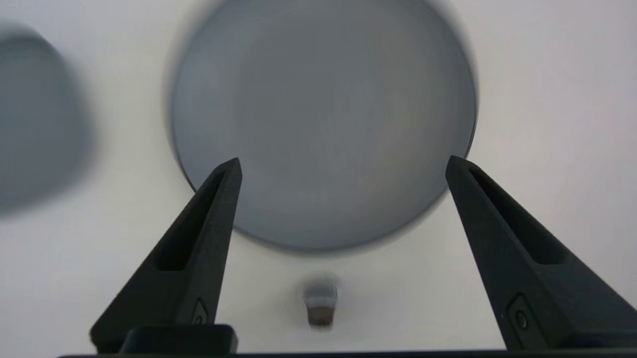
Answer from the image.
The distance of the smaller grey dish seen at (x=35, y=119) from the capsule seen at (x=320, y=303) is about 28.0 cm.
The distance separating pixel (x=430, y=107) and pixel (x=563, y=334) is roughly 20.7 cm.
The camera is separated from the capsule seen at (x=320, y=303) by 23.4 cm.
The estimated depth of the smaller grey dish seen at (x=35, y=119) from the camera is 26.7 cm.
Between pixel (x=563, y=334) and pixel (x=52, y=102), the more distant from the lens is pixel (x=52, y=102).
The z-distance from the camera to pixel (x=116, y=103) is 27.0 cm.
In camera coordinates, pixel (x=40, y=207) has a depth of 26.1 cm.
